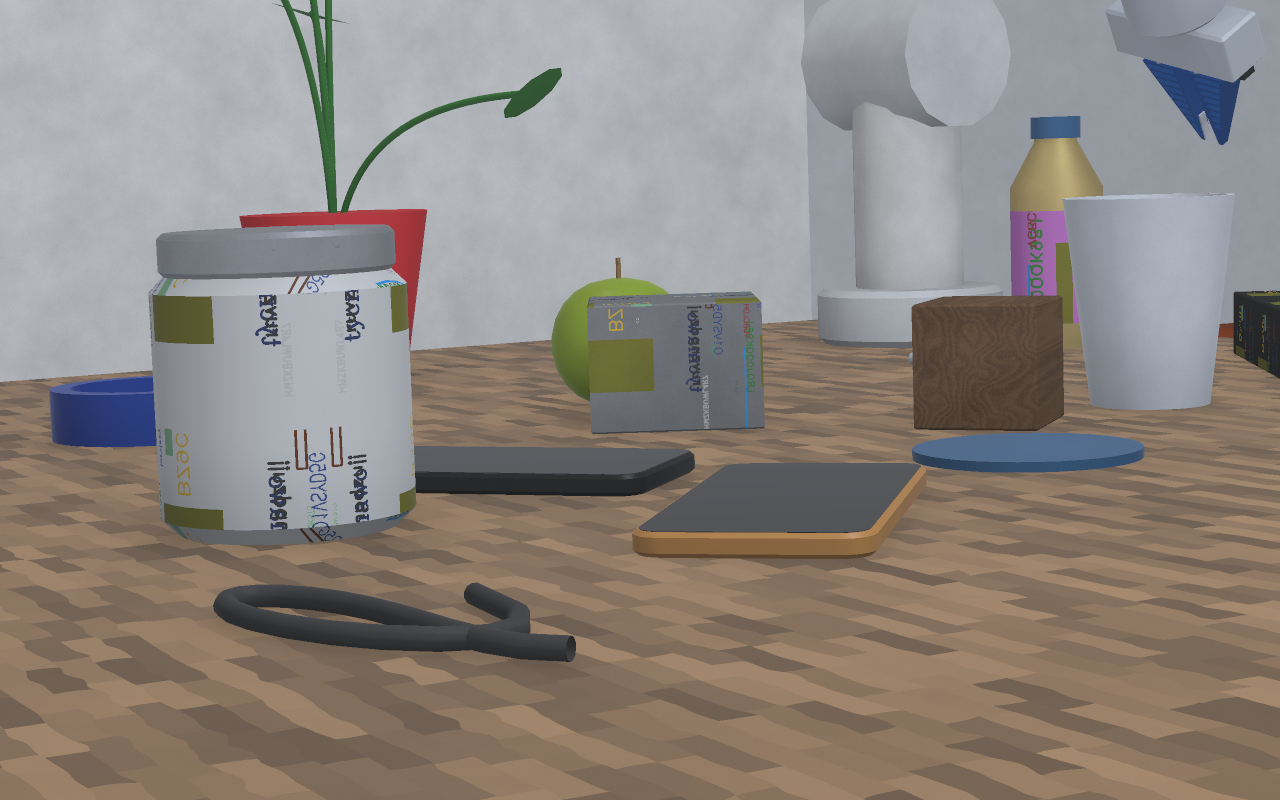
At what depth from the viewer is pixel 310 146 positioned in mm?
1645

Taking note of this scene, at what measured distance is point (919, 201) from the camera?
1461 millimetres

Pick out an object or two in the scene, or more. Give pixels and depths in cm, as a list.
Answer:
- phone (547, 470): 87.5 cm
- box (675, 362): 104.9 cm

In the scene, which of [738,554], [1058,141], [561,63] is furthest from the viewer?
[561,63]

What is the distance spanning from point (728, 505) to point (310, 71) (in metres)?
0.63

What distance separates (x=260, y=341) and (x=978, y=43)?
0.80 meters

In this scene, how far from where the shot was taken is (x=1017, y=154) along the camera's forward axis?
4.66 metres

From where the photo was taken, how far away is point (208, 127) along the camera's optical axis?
160.7 cm

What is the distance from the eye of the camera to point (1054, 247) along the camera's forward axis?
4.598 feet

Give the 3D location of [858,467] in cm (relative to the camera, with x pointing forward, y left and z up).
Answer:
(85.5, -8.0, -2.5)

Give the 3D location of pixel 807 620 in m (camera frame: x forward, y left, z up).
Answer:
(0.622, -0.045, -0.059)

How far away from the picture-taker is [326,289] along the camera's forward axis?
0.77m

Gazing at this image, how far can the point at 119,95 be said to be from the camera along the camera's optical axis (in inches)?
62.01

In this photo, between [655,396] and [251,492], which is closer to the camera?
[251,492]

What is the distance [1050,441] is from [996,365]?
77mm

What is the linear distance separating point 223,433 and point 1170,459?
371 millimetres

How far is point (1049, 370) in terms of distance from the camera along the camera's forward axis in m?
1.03

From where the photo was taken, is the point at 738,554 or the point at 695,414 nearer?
the point at 738,554
